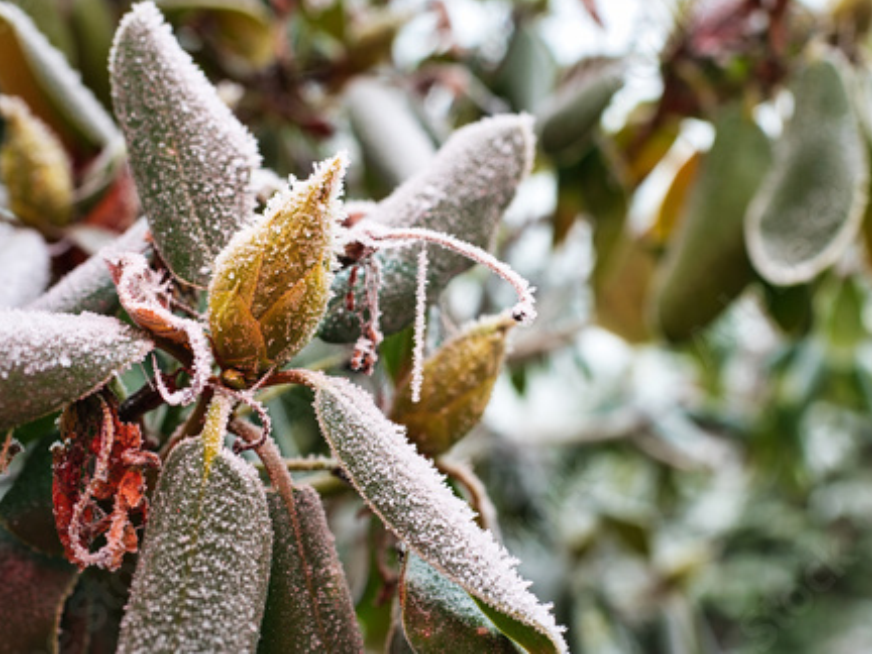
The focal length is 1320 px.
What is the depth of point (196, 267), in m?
0.226
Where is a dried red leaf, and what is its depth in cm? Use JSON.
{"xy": [99, 483], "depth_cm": 21.3}
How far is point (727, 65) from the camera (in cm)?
46.1
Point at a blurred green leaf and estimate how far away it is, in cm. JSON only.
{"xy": [812, 180], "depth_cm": 37.3}
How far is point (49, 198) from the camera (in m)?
0.316
